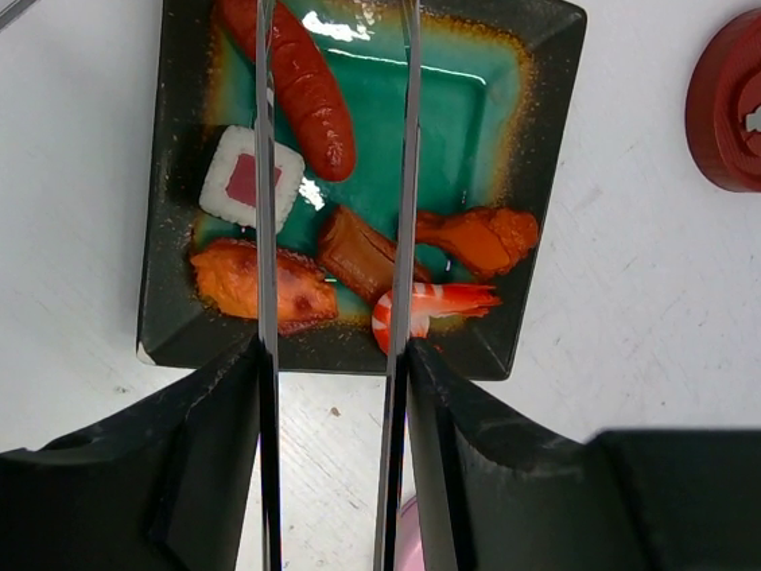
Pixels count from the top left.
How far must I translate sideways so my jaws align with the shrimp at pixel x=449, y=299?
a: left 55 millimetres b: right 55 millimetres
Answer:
b
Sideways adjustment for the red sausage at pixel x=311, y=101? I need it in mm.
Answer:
Left 14 millimetres.
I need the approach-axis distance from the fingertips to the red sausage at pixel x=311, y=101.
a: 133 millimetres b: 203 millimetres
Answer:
a
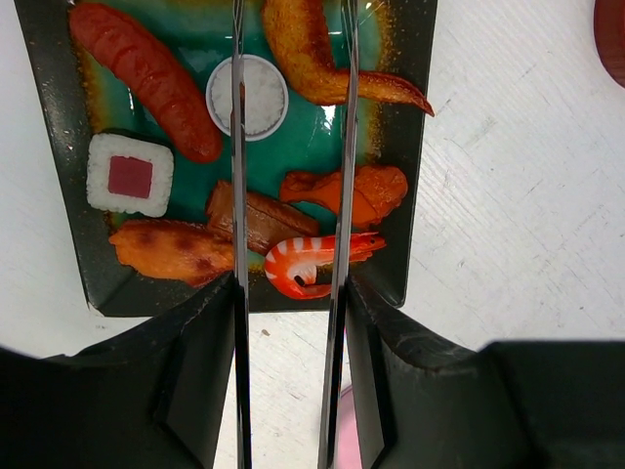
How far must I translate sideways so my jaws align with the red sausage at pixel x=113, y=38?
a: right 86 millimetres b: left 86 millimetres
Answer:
b
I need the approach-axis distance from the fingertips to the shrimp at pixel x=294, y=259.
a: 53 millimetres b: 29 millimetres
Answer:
a
